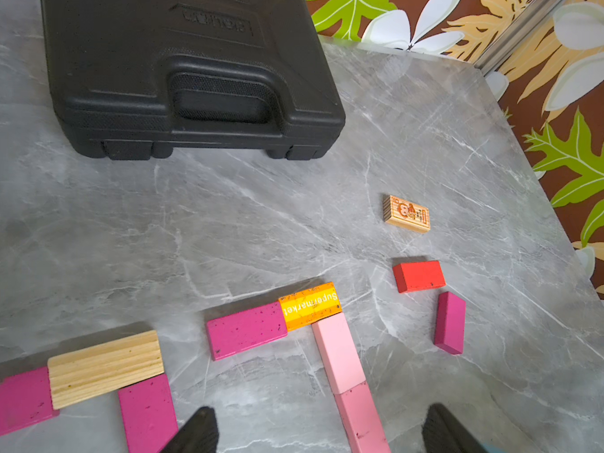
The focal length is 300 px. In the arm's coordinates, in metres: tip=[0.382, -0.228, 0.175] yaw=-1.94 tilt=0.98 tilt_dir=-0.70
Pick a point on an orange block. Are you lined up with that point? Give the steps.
Orange block: at (310, 305)
Spot straight below the gripper: (227, 412)
Error right in the picture ≈ 0.059 m
Error up in the picture ≈ 0.080 m
Picture right, in the arm's axes = (cos(yaw), sin(yaw)) = (cos(-1.94), sin(-1.94)) = (-0.361, -0.933)
Picture up, in the arm's axes = (-sin(yaw), cos(yaw)) = (0.933, -0.361)
Move = error right · picture right + error up · picture up = 0.059 · (-0.361, -0.933) + 0.080 · (0.933, -0.361) = (0.053, -0.084) m
Goal = tip + move = (0.382, -0.228) + (0.053, -0.084) = (0.435, -0.312) m
Length of the move = √(0.053² + (-0.084)²) = 0.099 m
Lined up (within 0.02 m)? 0.099 ≥ 0.02, so no
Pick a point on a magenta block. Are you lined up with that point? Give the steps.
Magenta block: at (246, 330)
Spot straight below the gripper: (227, 412)
Error right in the picture ≈ 0.005 m
Error up in the picture ≈ 0.053 m
Picture right, in the arm's axes = (cos(yaw), sin(yaw)) = (cos(-1.94), sin(-1.94)) = (-0.361, -0.933)
Picture up, in the arm's axes = (-sin(yaw), cos(yaw)) = (0.933, -0.361)
Move = error right · picture right + error up · picture up = 0.005 · (-0.361, -0.933) + 0.053 · (0.933, -0.361) = (0.048, -0.024) m
Goal = tip + move = (0.382, -0.228) + (0.048, -0.024) = (0.430, -0.252) m
Length of the move = √(0.048² + (-0.024)²) = 0.054 m
Lined up (within 0.02 m)? 0.054 ≥ 0.02, so no
